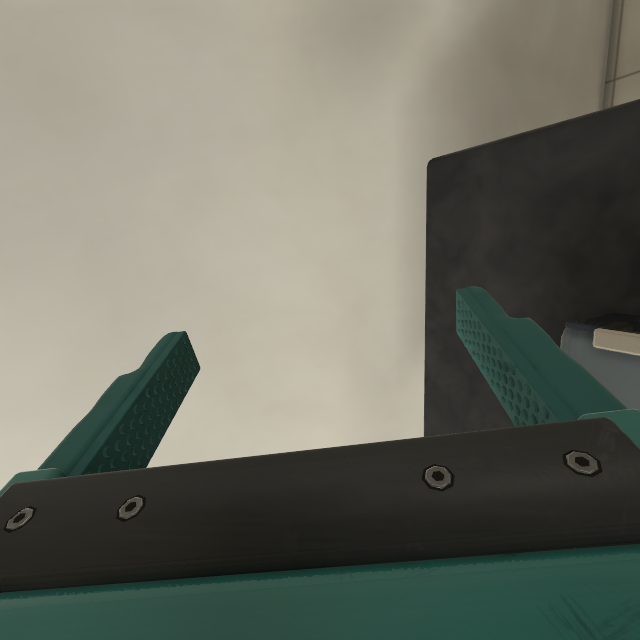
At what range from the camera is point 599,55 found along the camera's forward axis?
953mm

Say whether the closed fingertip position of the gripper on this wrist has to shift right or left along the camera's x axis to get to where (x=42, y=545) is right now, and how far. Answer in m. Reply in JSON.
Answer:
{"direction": "left", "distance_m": 0.044}

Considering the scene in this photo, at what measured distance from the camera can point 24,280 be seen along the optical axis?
16.43 inches

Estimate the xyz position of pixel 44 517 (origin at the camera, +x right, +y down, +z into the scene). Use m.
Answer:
(-0.047, 0.034, 0.063)

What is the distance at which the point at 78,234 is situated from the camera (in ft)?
1.433

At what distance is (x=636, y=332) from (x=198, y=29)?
1.875 feet

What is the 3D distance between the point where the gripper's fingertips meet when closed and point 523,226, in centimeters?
21.8

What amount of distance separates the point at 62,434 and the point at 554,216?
575mm

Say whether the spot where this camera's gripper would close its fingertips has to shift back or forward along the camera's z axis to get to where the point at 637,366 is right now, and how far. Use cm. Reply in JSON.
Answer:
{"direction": "forward", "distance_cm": 2.1}

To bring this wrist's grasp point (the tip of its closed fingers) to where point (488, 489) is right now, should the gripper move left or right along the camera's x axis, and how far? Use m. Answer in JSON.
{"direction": "right", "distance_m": 0.024}

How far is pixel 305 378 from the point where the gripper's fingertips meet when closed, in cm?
49.2

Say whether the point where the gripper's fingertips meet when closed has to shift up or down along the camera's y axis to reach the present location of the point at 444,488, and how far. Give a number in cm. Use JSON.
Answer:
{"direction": "down", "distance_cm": 2.0}

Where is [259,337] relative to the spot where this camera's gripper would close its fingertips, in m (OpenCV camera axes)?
(-0.096, 0.023, 0.426)

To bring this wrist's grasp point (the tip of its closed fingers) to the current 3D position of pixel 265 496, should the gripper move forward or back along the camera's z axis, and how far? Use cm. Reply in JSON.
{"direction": "back", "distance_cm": 9.4}

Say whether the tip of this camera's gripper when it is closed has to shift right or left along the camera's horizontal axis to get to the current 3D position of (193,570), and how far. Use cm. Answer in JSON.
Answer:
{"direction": "left", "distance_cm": 1.7}

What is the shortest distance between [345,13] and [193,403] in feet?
2.115

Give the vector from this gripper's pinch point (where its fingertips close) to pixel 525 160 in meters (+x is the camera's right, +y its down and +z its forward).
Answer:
(0.155, -0.125, 0.121)

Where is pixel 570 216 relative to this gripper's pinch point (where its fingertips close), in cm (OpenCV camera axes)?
(17.4, -7.7, 10.1)

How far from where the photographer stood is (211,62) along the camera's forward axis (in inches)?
19.01

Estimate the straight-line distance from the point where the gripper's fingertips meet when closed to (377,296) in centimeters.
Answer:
55.1
